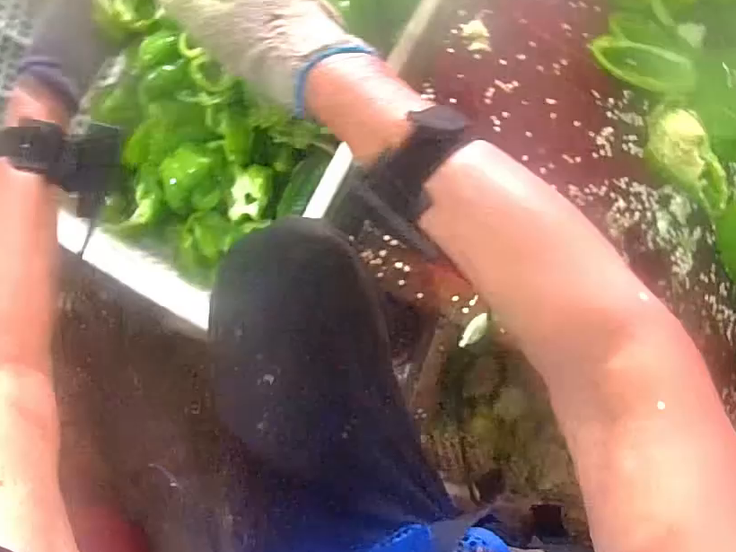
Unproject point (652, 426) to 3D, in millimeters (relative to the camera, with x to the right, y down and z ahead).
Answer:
(113, 62, 195)

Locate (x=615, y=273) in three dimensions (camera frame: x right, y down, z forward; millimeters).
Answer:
(108, 0, 224)

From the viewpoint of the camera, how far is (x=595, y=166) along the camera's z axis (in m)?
0.414

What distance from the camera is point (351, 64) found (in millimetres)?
273

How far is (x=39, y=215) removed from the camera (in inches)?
12.82

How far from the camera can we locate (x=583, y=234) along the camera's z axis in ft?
0.767

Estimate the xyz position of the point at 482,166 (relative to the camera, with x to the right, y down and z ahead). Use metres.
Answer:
(0.054, -0.052, 0.253)

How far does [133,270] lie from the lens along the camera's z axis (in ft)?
1.742

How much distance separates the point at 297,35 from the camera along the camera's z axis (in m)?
0.274

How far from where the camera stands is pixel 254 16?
278mm

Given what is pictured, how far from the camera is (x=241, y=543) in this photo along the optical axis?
366 millimetres

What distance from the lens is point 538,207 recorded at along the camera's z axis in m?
0.238
